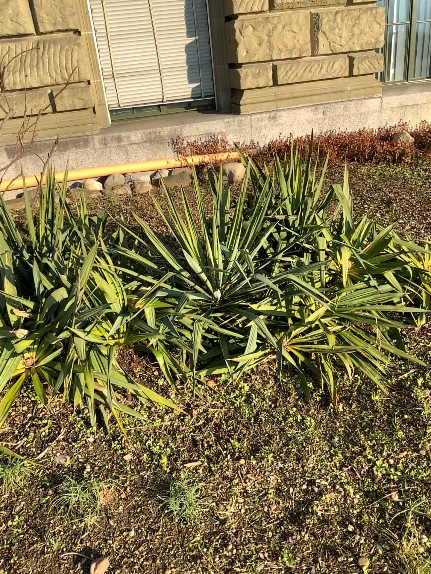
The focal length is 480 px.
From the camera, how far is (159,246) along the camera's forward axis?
81.5 inches

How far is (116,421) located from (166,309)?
1.74 feet

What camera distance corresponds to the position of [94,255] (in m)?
2.07

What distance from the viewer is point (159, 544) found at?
149 cm

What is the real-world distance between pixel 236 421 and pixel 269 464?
0.25 metres

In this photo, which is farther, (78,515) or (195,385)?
(195,385)

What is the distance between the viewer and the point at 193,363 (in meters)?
2.19

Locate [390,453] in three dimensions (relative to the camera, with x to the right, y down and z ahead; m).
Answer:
(0.66, 0.65, 1.79)

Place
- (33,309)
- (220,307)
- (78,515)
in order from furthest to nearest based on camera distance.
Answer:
(220,307)
(33,309)
(78,515)

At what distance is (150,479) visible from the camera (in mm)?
1705

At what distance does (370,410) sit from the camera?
198cm

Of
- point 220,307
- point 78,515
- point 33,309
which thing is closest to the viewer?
point 78,515

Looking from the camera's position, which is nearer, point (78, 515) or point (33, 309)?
point (78, 515)

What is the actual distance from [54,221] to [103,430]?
98 cm

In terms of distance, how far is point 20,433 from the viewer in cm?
189

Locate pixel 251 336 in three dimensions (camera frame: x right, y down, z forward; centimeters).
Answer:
(16, 25, 210)

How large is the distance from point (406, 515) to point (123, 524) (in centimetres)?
92

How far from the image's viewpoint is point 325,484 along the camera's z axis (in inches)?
66.1

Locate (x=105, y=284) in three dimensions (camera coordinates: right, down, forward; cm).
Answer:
(-47, 2, 204)

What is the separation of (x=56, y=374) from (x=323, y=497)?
118 cm

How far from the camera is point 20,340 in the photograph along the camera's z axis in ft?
6.57

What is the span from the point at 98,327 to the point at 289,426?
0.89 metres
